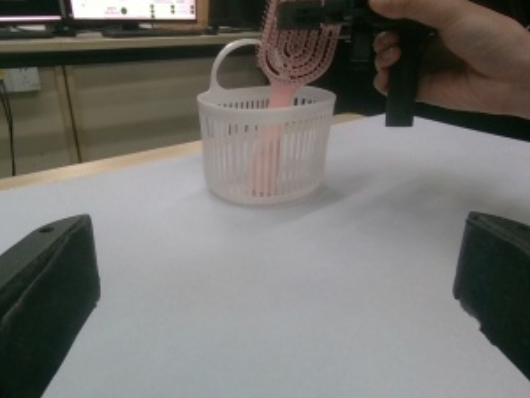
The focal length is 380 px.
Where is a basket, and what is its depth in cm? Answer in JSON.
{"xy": [265, 143], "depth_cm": 32.7}
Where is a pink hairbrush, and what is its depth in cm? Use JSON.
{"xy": [296, 50], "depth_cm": 33.8}
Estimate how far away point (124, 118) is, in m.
1.51
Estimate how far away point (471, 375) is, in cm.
19.5
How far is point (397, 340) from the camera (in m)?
0.22
